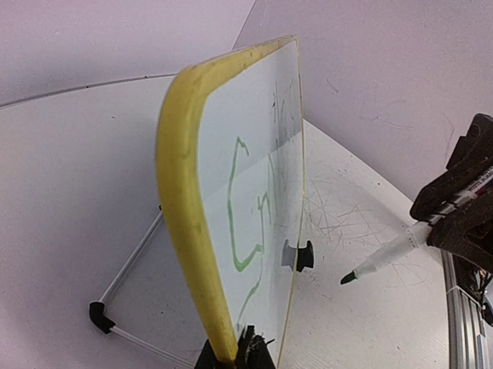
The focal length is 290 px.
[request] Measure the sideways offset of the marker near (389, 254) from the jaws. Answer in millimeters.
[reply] 60 mm right
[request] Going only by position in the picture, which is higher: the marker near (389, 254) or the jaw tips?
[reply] the marker near (389, 254)
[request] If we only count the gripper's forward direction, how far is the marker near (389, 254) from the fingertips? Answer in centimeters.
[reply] 2.2 cm
